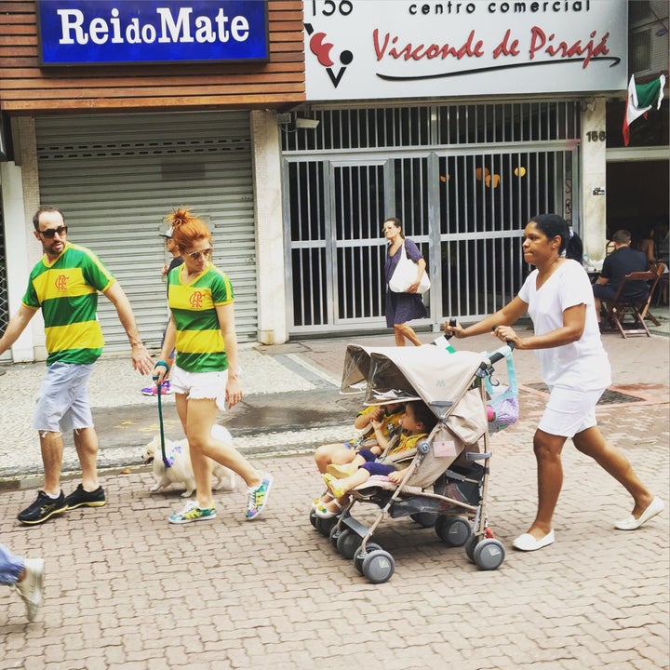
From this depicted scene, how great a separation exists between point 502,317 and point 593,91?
31.6 ft

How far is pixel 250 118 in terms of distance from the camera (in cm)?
1418

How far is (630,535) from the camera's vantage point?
6188mm

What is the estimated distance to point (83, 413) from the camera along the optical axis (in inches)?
266

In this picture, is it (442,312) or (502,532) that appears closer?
(502,532)

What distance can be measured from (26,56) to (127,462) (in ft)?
20.8

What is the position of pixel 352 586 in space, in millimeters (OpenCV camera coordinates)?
(87, 1274, 5355)

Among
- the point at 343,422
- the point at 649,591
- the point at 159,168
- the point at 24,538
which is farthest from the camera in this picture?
the point at 159,168

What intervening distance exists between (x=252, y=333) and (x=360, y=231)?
2.07 metres

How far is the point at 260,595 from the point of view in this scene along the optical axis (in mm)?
5254

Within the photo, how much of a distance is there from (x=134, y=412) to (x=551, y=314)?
5.33 m

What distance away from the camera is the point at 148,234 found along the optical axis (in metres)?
14.2

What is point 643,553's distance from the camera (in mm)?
5875

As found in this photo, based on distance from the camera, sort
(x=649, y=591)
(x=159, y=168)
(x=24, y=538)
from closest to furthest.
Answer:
(x=649, y=591)
(x=24, y=538)
(x=159, y=168)

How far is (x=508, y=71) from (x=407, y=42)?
150 cm

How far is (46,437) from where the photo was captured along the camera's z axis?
21.5 feet

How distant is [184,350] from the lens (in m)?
6.32

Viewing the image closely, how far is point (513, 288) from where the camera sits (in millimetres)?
15492

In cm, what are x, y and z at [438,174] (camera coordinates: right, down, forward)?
(146, -226, 1489)

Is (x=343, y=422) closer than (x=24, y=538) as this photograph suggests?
No

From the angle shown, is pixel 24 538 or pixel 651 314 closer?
pixel 24 538

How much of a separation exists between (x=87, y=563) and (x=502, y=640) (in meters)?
2.36

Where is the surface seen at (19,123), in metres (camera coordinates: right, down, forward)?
(-4.01, -2.69, 13.42)
